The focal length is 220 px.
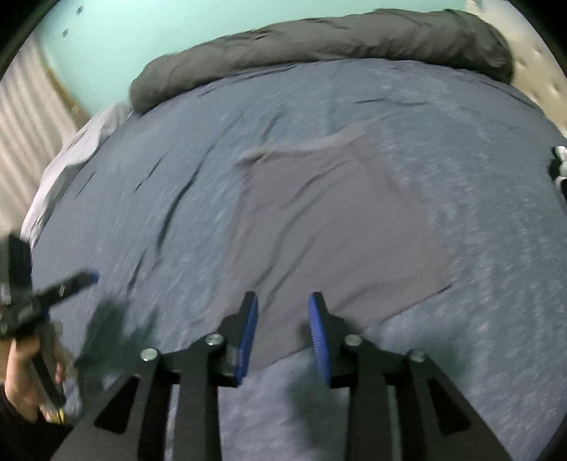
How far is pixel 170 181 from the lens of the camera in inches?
13.03

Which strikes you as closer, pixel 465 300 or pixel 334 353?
pixel 334 353

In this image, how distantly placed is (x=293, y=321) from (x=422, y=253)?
0.441 feet

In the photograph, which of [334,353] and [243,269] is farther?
[243,269]

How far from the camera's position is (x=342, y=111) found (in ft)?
1.084

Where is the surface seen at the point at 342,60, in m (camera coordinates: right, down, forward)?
(0.198, -0.618, 0.523)

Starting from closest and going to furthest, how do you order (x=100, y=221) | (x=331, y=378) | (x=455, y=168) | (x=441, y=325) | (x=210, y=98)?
1. (x=331, y=378)
2. (x=441, y=325)
3. (x=455, y=168)
4. (x=100, y=221)
5. (x=210, y=98)

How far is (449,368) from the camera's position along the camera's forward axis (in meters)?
0.110

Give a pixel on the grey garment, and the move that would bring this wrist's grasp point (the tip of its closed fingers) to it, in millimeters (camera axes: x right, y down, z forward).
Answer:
[330,234], offset (44, -44, 78)

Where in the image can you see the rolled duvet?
[319,50]

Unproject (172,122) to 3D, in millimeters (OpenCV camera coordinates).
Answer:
(-341, -367, 524)

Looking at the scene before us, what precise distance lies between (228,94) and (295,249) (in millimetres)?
585

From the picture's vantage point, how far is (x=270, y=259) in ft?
0.685

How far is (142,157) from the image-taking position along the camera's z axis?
44.3cm

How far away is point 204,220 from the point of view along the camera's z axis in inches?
10.17

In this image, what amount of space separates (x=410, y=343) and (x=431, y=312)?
3.2 centimetres

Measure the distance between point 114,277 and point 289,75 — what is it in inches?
26.76

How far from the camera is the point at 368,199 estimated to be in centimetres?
21.8

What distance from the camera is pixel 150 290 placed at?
0.226m
